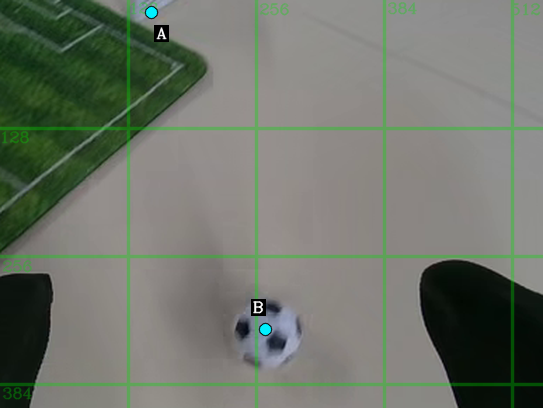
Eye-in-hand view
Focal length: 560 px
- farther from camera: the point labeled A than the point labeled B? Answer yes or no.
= yes
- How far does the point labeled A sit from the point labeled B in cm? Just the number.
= 20.3
